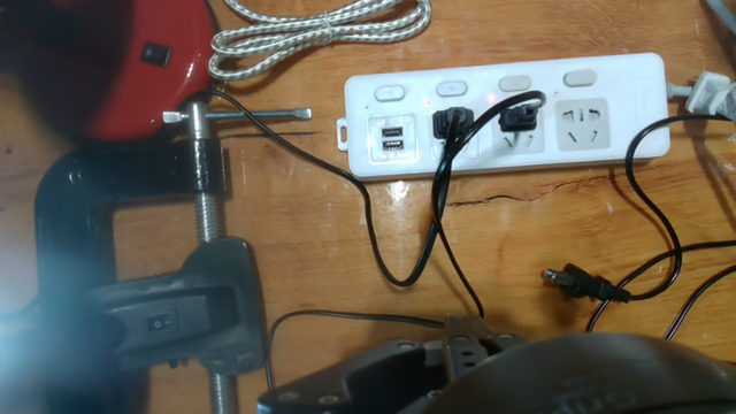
Along the camera's viewing axis, the point at (480, 306) is 15 inches out.
Along the camera's viewing axis, the point at (403, 207) is 15 inches out.
Along the camera's viewing axis, the point at (301, 116) is 15 inches out.
Along the camera's viewing axis, the point at (718, 304) is 15 inches out.
Along the camera's viewing axis, the point at (117, 350) is 13 inches out.
Along the camera's viewing axis, the point at (567, 54) is 15 inches out.
Between the point at (567, 54) and the point at (117, 350), the distance is 14 inches.
The point at (674, 340) is at a depth of 15 inches.
